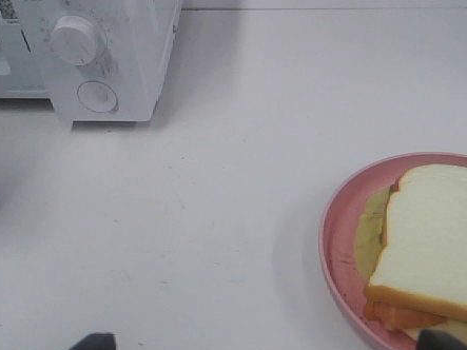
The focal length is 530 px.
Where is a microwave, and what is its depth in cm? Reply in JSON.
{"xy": [92, 57], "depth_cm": 44.7}
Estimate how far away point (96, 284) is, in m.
0.422
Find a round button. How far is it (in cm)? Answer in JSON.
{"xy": [76, 39], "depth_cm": 43.4}
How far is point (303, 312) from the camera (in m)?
0.403
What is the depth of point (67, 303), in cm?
41.1
